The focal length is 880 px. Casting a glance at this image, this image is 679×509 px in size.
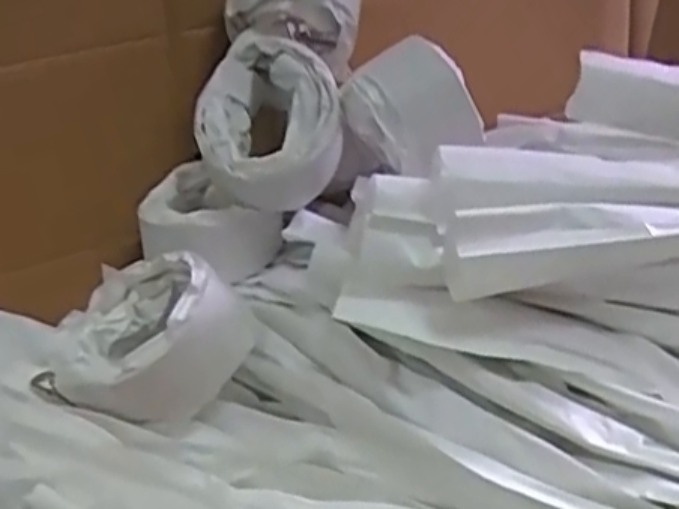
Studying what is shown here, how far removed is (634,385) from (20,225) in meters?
0.772

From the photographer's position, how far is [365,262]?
45.0 centimetres

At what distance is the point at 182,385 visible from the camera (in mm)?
468

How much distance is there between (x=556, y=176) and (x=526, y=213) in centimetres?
4.3

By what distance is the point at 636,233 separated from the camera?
420 mm

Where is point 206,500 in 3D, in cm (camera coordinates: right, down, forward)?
(-6.5, 12.1, 43.2)

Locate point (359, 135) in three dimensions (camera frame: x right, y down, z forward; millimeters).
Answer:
(13, -74, 554)

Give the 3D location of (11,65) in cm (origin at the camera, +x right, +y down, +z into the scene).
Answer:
(-21.0, -12.1, 55.7)

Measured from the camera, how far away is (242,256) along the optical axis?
0.555 meters

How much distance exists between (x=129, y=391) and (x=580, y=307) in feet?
0.784

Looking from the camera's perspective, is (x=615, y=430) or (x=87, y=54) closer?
(x=615, y=430)

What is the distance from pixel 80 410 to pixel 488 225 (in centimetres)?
25.0

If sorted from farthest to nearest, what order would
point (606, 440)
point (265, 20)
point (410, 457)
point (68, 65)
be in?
point (68, 65)
point (265, 20)
point (410, 457)
point (606, 440)

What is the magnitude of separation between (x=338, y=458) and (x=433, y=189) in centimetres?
14.7

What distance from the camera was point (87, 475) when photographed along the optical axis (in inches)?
17.94

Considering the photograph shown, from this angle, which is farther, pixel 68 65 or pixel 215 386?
pixel 68 65

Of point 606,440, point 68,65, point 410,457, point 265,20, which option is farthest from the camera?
point 68,65

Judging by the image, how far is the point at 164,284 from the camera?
1.653 feet

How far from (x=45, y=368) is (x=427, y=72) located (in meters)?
0.298

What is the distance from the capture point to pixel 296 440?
0.463m

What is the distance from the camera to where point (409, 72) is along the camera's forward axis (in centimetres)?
49.0

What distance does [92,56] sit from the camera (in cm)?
60.1

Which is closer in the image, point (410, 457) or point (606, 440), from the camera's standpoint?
point (606, 440)
